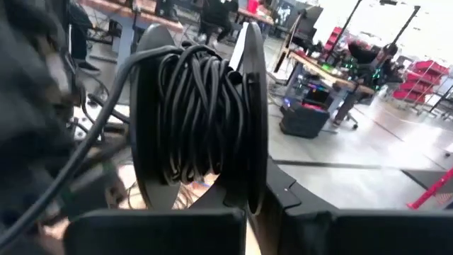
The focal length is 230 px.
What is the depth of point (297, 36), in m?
3.563
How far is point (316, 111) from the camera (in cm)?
261.7
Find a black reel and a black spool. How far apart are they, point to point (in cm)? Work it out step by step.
Black reel: pixel (199, 127), depth ≈ 8.7 cm
Black spool: pixel (245, 173), depth ≈ 8.2 cm
Gap across the image ≈ 2.4 cm
Depth gap = 8.7 - 8.2 = 0.5 cm
Straight-line distance = sqrt(gap across the image^2 + depth gap^2) = sqrt(2.4^2 + 0.5^2) = 2.5 cm
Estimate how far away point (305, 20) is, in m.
3.563
